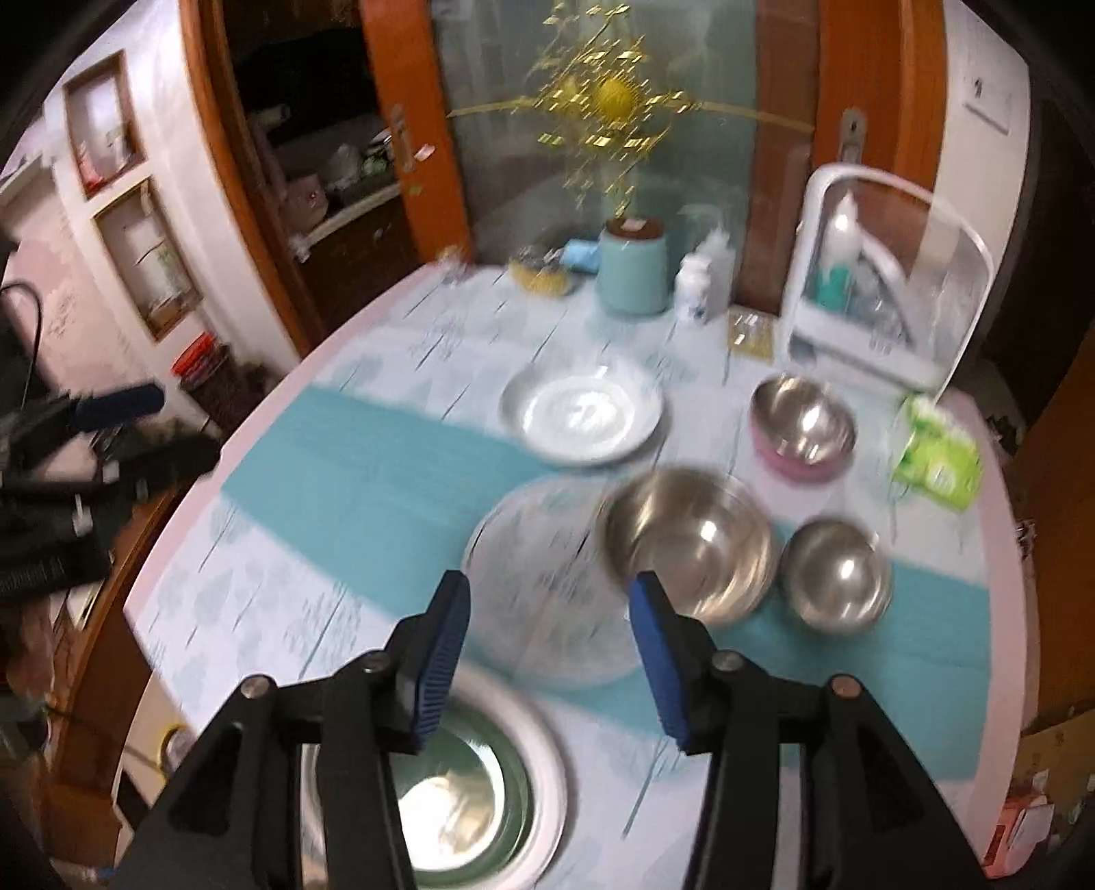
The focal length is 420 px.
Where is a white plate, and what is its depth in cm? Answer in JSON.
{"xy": [575, 412], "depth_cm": 48.0}
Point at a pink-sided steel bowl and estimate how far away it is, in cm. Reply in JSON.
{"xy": [804, 430], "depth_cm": 39.1}
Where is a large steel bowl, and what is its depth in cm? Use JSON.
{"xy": [682, 524], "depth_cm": 36.8}
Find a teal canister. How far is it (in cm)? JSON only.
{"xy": [633, 279], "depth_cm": 54.4}
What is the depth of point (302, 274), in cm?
115.4
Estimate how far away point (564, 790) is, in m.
0.237
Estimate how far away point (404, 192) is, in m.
0.713
